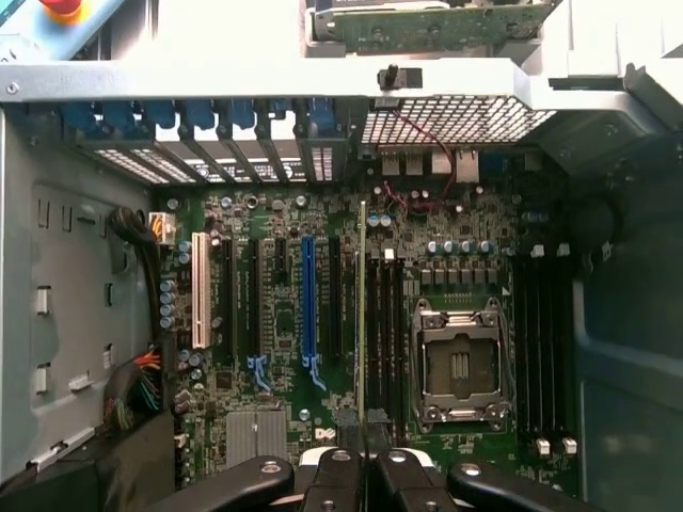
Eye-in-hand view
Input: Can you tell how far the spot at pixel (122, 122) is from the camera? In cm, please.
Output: 21.2 cm.
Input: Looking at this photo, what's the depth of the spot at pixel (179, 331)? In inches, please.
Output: 12.7 in.
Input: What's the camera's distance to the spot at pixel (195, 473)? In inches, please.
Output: 12.6 in.
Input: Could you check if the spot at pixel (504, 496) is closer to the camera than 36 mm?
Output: No.
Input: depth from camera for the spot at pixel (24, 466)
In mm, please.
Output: 189 mm.
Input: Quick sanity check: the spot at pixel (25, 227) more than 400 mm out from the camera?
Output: No.
